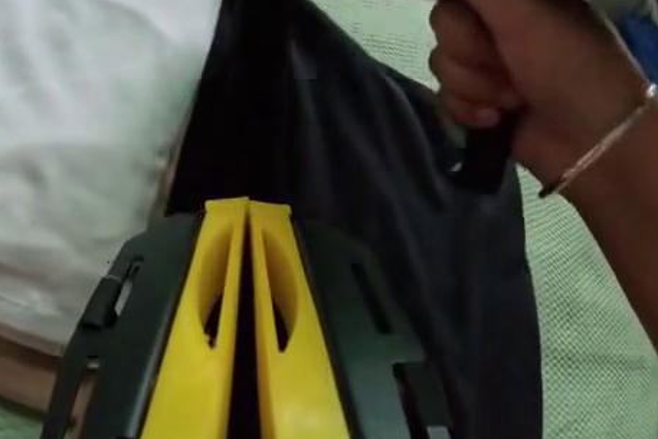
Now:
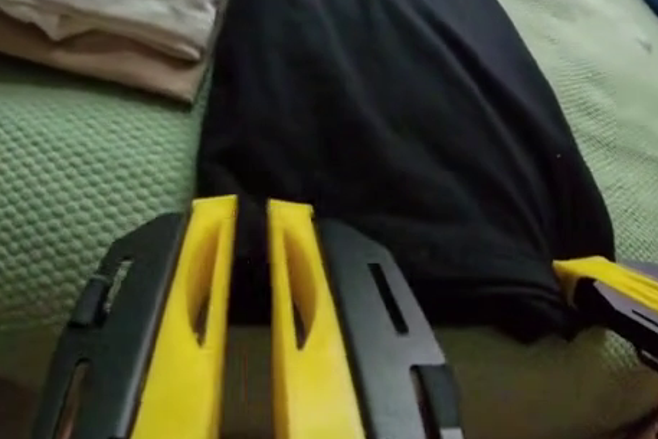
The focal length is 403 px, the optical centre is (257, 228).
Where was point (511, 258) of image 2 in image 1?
out of view
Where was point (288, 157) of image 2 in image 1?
out of view
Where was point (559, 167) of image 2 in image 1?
out of view
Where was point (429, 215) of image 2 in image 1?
out of view
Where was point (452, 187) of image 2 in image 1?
out of view
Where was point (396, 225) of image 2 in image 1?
out of view
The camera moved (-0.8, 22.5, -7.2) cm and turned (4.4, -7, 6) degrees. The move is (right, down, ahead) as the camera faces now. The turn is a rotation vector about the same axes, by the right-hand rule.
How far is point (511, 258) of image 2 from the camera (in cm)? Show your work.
In image 1: out of view, so can't triangulate
Depth ≈ 25.3 cm
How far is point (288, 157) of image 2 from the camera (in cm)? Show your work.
In image 1: out of view, so can't triangulate
Depth ≈ 25.4 cm
